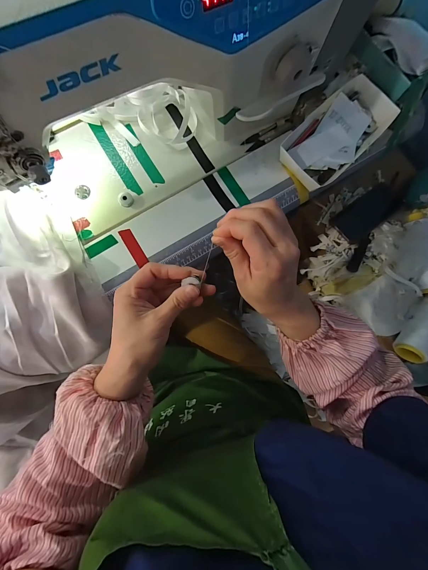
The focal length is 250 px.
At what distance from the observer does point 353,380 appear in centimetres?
29.7

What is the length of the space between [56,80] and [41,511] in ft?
1.261

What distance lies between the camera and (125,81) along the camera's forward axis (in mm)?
242

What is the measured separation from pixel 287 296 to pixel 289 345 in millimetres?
84

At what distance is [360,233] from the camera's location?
0.596 meters

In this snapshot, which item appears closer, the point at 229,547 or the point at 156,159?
the point at 229,547

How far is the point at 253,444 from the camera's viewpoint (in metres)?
0.267

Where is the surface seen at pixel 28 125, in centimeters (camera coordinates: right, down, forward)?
(-17.2, -14.7, 23.5)

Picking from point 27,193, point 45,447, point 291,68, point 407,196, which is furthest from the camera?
point 407,196

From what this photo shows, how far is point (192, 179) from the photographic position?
401 millimetres

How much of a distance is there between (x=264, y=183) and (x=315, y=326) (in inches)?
9.69

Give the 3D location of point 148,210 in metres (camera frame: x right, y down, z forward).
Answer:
(-0.100, -0.115, 0.392)

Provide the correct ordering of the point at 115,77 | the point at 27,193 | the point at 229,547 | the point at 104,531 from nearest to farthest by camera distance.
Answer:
1. the point at 229,547
2. the point at 104,531
3. the point at 115,77
4. the point at 27,193

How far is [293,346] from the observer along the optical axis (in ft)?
0.978

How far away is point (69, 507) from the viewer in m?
0.249

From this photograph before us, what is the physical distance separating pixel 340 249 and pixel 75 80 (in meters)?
0.561

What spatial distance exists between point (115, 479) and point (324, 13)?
535 millimetres

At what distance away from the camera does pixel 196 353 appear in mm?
530

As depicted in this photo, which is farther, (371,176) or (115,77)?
(371,176)

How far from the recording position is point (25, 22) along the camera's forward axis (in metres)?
0.178

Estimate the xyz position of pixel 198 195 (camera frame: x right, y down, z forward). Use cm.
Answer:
(-2.5, -14.0, 39.8)

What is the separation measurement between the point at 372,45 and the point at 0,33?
1.641ft

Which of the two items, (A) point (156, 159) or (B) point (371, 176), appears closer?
(A) point (156, 159)
